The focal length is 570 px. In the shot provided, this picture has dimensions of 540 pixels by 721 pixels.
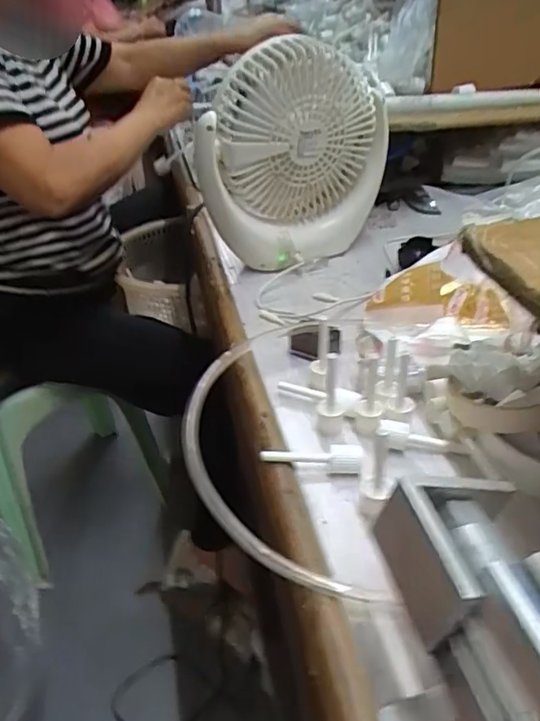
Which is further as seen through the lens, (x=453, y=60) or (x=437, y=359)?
(x=453, y=60)

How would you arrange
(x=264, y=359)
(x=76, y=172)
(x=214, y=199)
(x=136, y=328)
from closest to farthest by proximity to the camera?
(x=264, y=359) → (x=214, y=199) → (x=76, y=172) → (x=136, y=328)

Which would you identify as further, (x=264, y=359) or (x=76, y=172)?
(x=76, y=172)

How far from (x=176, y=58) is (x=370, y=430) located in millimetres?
927

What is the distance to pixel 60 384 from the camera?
37.07 inches

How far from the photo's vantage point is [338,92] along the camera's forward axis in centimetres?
55.6

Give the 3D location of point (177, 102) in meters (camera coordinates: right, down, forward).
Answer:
(-0.140, -0.390, 0.867)

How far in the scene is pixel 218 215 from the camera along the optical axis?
58.7 centimetres

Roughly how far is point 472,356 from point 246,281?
0.271 metres

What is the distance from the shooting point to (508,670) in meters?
0.192

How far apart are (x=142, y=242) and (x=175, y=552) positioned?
2.038 feet

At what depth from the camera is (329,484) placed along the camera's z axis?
1.237ft

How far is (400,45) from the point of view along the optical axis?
0.701 meters

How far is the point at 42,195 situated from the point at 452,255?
0.472 m

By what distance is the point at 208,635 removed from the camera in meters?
0.997

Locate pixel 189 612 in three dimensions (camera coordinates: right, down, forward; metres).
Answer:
(-0.144, 0.448, 1.019)

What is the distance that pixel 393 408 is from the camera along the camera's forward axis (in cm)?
40.2

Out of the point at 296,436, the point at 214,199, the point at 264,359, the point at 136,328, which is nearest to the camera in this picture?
the point at 296,436

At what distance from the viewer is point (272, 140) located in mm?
548

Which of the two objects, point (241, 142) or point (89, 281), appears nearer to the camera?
point (241, 142)

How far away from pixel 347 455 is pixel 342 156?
0.353m

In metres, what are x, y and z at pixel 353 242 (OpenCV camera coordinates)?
(0.095, -0.135, 0.652)

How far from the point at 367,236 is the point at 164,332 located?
37.6cm
